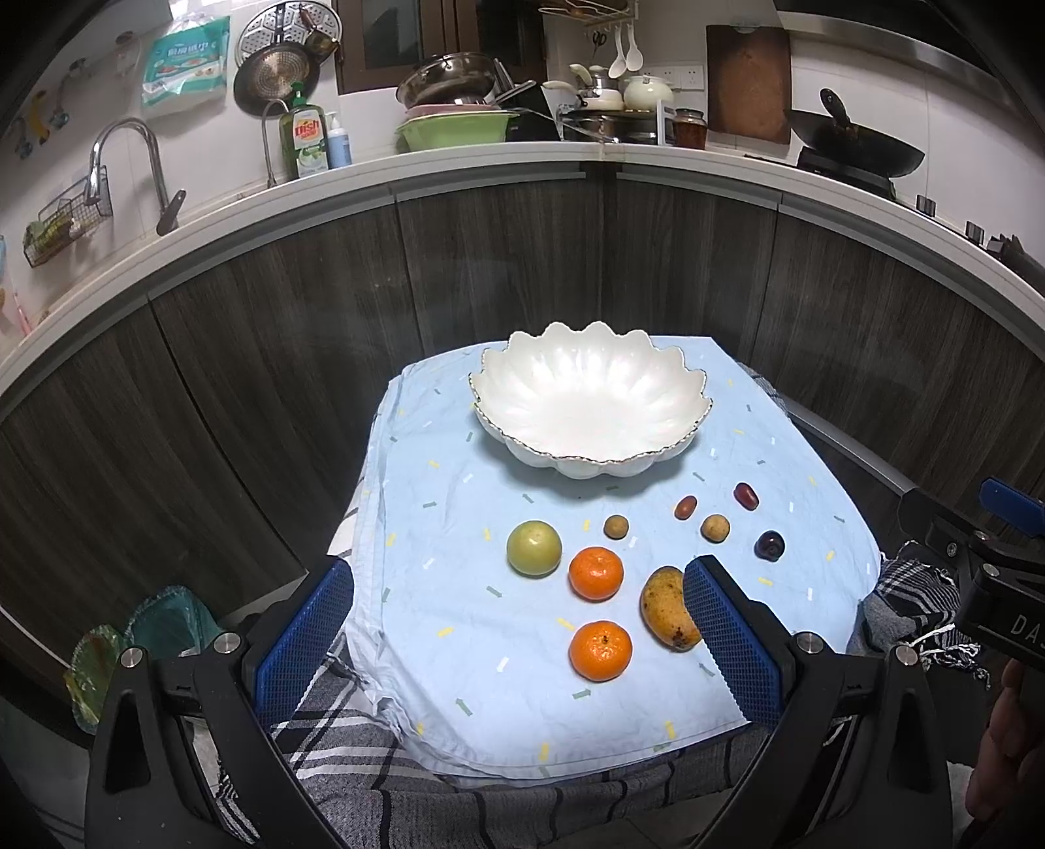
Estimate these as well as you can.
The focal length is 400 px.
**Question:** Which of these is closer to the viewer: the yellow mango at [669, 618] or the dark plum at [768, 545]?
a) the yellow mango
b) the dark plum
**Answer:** a

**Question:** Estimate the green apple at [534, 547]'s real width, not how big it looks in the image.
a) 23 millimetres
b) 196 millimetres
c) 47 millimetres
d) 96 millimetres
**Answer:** c

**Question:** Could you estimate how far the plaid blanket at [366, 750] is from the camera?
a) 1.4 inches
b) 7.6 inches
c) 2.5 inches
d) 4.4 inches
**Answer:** b

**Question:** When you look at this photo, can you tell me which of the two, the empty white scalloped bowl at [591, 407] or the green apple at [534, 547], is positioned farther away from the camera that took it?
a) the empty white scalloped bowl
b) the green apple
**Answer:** a

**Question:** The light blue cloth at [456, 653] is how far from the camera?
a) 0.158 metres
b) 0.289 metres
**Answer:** b

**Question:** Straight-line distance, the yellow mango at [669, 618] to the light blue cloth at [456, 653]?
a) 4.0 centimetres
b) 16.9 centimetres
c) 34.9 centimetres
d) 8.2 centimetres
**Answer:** b

